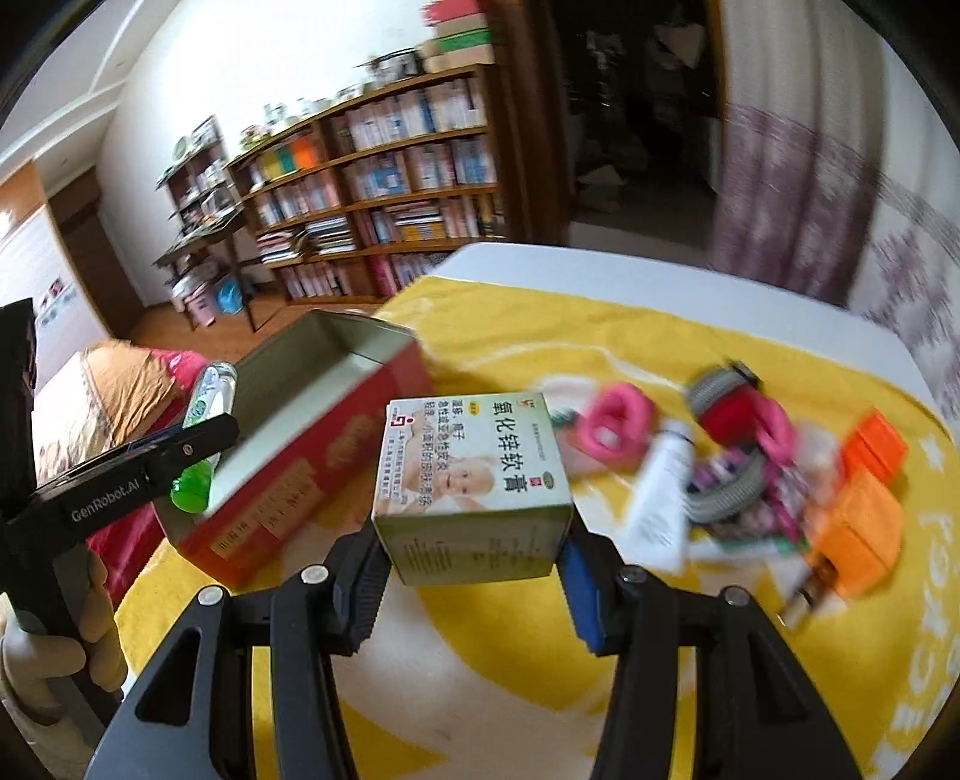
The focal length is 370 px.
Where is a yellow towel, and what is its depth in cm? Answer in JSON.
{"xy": [471, 681], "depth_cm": 14.7}
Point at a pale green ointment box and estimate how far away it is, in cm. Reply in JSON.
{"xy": [471, 502], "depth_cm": 8.6}
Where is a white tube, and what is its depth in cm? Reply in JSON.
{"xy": [654, 534], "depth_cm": 18.2}
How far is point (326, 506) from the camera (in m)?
0.242
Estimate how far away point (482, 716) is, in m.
0.133
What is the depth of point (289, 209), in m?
1.660
